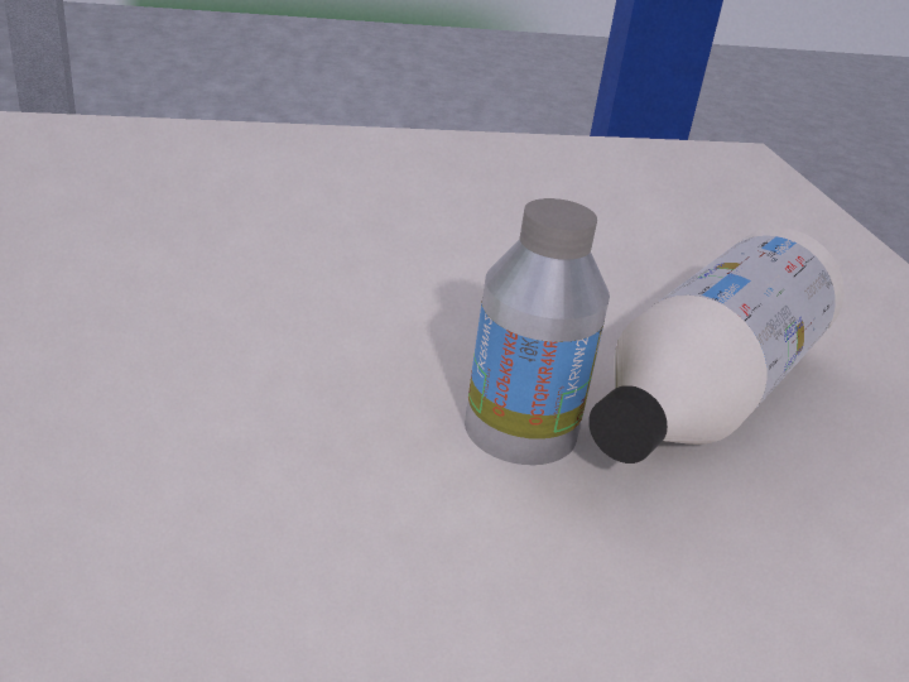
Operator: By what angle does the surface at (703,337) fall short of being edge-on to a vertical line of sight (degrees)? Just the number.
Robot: 57
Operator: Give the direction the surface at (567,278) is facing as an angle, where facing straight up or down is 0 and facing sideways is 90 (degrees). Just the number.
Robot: 58
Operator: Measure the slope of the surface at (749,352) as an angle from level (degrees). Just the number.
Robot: 47
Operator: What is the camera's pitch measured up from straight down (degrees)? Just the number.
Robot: 58
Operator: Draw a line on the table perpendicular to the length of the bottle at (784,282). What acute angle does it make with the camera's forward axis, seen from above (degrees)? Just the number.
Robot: 52
